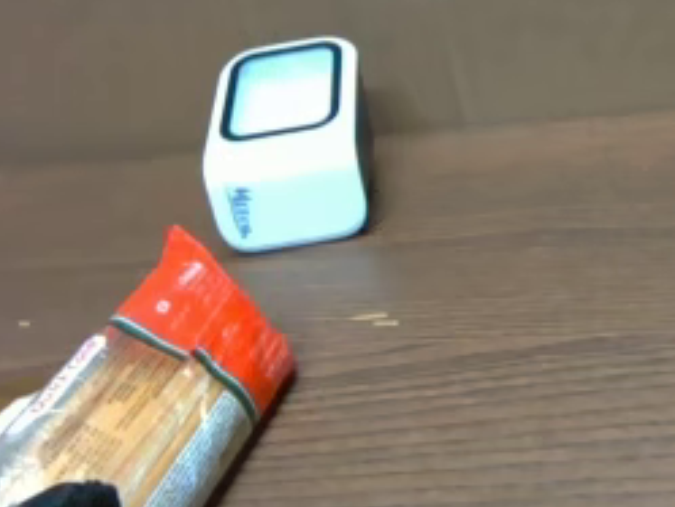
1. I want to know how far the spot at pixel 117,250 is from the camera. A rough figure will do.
~60 cm
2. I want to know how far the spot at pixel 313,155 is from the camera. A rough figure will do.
~51 cm
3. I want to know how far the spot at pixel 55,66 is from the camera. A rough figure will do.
~74 cm
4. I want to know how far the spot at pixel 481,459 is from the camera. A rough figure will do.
~35 cm
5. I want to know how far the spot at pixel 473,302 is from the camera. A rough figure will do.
~44 cm
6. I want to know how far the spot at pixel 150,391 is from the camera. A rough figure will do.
~37 cm
